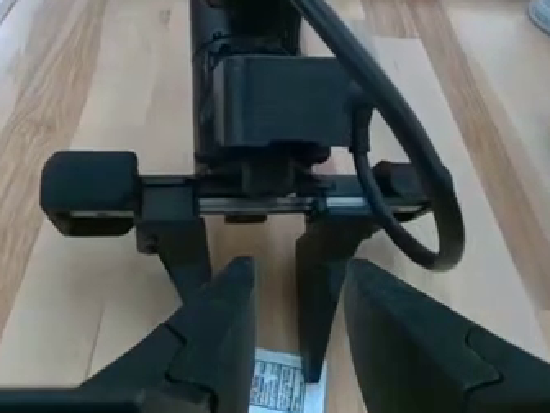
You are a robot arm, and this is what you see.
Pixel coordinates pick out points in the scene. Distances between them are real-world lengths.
Between the spot at x=239, y=217 and the spot at x=166, y=59, the distance is 194 millimeters.
The spot at x=518, y=310 is at a depth of 282 millimeters.
The image puts the spot at x=151, y=192 at a depth of 243 millimeters.
The 3D distance between the spot at x=518, y=310 and the spot at x=436, y=72 comes to 217 millimeters.
Taking the spot at x=239, y=217 as the reference, the spot at x=511, y=87 is farther away by 155 millimeters.
